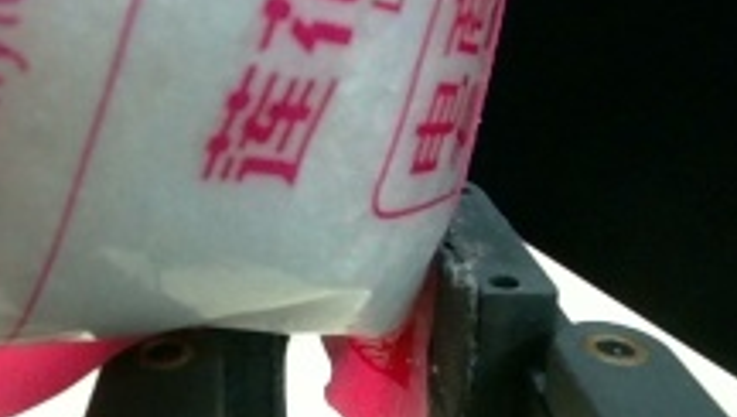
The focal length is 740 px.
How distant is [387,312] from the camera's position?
0.080 metres

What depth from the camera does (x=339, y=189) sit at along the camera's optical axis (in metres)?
0.066

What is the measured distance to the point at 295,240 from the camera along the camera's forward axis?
0.067m

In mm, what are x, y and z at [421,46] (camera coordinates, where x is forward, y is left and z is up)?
(64, -4, 14)

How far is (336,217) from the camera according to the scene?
0.222ft

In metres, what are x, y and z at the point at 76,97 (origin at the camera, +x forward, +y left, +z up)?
(0.049, 0.020, 0.008)

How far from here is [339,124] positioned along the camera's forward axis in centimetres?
6.3

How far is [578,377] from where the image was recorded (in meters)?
0.071

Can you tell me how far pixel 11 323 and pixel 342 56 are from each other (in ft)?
0.114

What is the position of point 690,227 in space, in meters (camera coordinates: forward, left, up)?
(0.324, -0.132, -0.007)

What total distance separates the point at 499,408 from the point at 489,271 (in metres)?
0.014

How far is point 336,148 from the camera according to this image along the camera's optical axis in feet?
0.209

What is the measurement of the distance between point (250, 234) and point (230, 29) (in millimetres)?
19

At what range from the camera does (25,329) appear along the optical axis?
59mm

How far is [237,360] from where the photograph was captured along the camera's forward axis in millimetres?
77

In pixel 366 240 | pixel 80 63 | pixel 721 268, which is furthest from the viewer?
pixel 721 268

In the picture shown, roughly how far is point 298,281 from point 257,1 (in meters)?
0.028

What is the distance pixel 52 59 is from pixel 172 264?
0.070 feet

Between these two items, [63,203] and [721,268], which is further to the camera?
[721,268]

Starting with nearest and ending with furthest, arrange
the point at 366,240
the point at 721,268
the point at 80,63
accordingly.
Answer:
the point at 80,63 → the point at 366,240 → the point at 721,268
